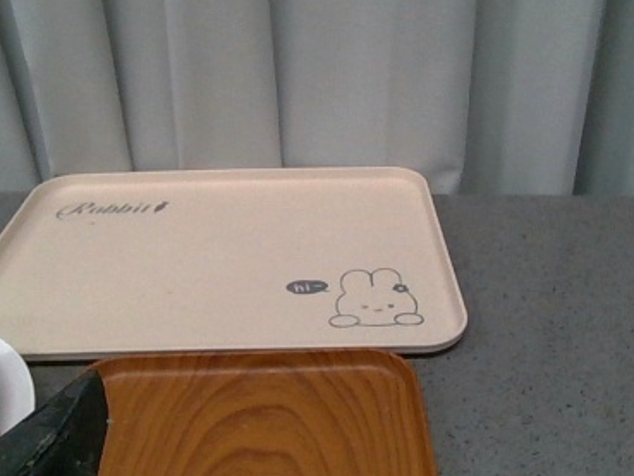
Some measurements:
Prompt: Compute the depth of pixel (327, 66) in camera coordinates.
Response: 61.6 cm.

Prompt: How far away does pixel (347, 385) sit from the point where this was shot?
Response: 43.9 cm.

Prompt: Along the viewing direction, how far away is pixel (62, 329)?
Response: 50.0 cm.

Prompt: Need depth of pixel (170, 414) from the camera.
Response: 42.1 cm.

